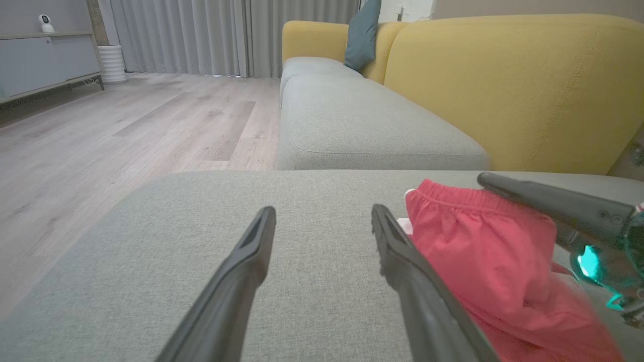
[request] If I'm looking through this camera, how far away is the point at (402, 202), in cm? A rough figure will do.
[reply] 33 cm
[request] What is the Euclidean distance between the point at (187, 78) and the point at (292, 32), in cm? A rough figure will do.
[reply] 147 cm
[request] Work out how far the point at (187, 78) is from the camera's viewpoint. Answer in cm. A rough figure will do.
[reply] 296 cm
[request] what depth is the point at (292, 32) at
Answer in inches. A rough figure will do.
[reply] 96 in
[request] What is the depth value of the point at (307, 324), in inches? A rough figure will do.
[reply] 7 in
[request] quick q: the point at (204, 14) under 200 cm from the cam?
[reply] nope
